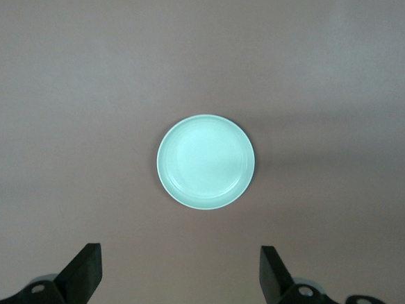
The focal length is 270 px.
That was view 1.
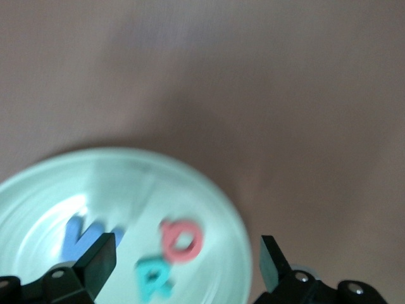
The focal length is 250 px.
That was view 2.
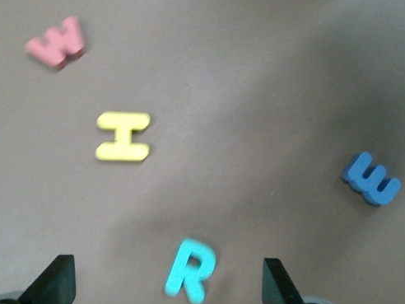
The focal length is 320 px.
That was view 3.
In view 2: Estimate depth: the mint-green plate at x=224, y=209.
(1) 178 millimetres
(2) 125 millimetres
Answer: 1
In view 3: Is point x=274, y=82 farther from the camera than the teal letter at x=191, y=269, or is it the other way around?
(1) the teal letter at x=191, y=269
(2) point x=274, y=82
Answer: 2
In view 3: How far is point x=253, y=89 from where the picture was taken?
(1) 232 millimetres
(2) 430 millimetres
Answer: 1
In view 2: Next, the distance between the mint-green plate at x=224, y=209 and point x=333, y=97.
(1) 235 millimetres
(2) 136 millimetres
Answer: 2
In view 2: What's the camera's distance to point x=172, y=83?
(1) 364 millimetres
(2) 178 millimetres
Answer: 2
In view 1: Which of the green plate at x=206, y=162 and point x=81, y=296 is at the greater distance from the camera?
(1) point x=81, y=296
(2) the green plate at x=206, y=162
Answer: 2
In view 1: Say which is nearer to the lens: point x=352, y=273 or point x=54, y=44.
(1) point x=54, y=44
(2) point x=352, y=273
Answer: 1
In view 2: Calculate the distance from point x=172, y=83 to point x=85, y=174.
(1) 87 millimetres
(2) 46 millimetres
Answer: 1
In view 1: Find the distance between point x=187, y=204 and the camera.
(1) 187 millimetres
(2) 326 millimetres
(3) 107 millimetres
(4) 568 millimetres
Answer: 4
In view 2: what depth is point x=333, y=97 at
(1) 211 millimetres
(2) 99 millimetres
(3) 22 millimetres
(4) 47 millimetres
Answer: 1
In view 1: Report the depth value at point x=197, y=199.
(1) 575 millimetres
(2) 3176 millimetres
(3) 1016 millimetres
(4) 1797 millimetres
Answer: 1
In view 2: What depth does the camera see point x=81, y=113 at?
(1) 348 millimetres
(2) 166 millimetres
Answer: 2
